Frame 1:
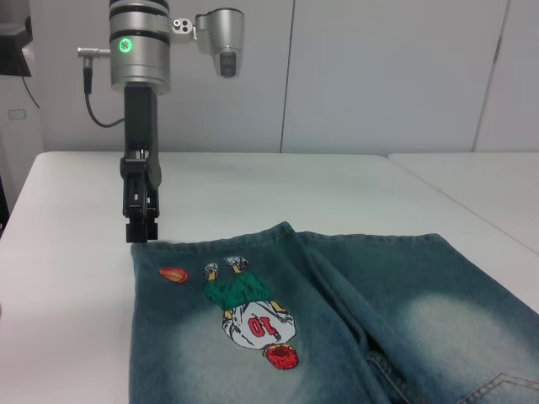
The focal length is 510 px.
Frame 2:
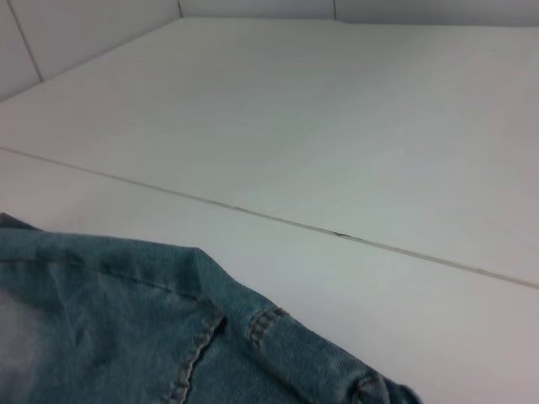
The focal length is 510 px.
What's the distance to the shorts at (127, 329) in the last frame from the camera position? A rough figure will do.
0.38m

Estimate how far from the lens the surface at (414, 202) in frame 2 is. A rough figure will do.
0.48m

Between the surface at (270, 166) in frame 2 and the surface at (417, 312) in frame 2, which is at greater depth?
the surface at (270, 166) in frame 2

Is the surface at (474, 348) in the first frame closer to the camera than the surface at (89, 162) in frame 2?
yes

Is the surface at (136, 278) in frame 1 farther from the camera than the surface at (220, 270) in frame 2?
yes

